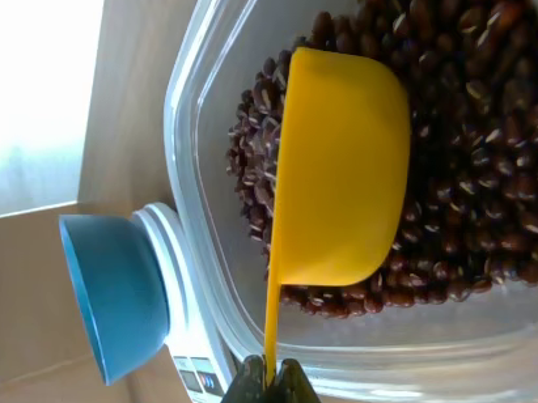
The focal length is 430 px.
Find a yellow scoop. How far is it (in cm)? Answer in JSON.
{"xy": [343, 152], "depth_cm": 10.0}
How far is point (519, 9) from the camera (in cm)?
8.6
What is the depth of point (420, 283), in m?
0.126
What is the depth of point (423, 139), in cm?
11.5
